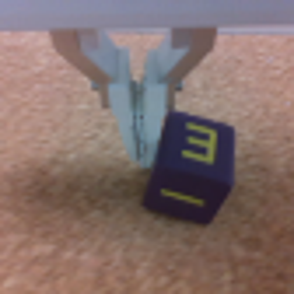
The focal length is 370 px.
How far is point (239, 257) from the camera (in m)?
0.167
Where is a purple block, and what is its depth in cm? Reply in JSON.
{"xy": [194, 173], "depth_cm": 15.2}
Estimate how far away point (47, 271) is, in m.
0.162
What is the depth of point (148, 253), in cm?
16.8
